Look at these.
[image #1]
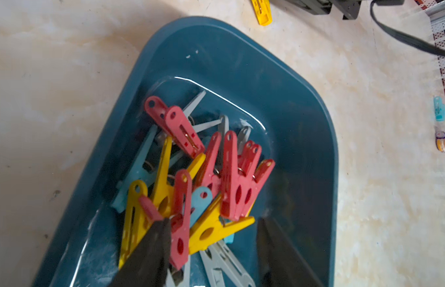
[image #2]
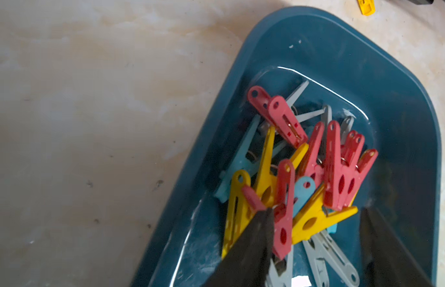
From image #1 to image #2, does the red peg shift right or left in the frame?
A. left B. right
B
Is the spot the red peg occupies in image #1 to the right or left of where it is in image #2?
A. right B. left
B
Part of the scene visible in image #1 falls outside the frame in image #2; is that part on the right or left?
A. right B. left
A
